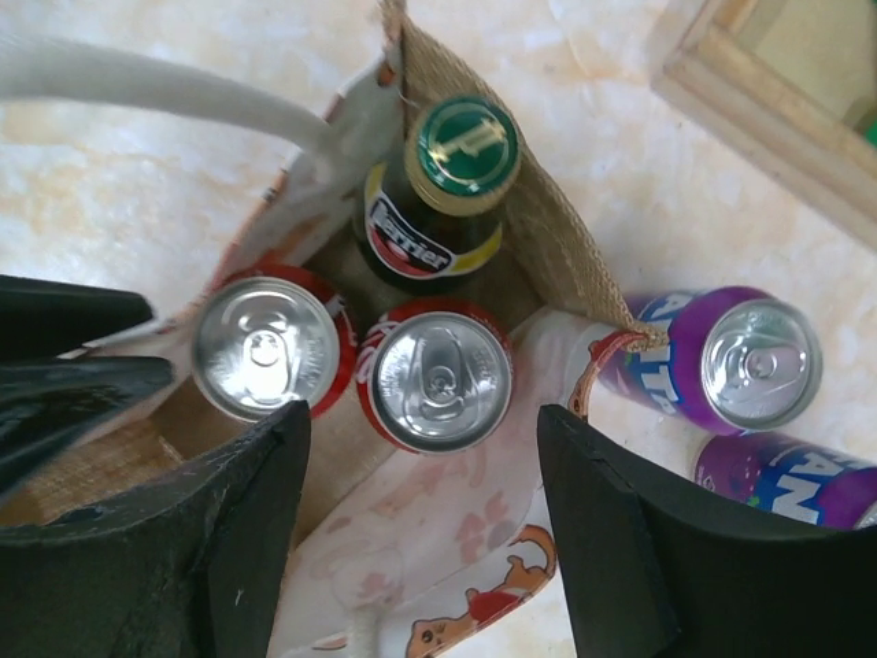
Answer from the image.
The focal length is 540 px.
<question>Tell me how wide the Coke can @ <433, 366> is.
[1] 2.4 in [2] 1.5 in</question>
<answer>[1] 2.4 in</answer>
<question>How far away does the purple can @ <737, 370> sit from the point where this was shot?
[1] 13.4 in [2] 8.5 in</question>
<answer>[2] 8.5 in</answer>
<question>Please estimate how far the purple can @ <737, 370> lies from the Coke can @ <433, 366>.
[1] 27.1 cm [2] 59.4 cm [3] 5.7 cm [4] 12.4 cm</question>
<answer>[4] 12.4 cm</answer>
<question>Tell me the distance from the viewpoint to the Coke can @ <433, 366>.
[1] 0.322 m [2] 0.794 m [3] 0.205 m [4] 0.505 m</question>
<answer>[3] 0.205 m</answer>
